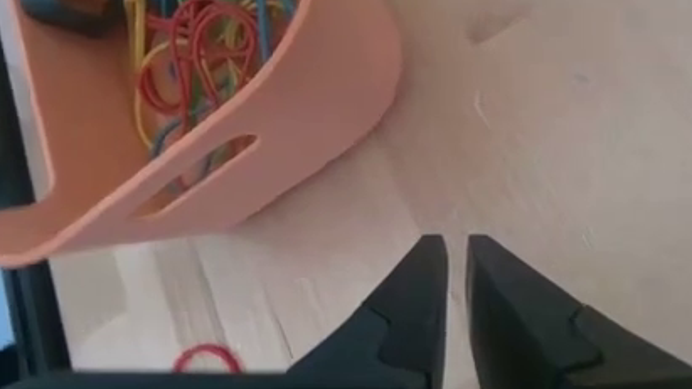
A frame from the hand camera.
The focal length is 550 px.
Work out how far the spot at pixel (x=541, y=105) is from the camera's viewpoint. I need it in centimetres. 16.9 cm
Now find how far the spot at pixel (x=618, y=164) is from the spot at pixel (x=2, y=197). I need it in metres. 0.298 m
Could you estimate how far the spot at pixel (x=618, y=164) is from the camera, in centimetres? 15.4 cm
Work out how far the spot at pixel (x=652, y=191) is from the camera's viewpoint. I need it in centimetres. 14.9 cm
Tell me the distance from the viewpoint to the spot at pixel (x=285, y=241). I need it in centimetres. 21.4 cm
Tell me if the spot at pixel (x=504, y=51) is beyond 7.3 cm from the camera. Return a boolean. true
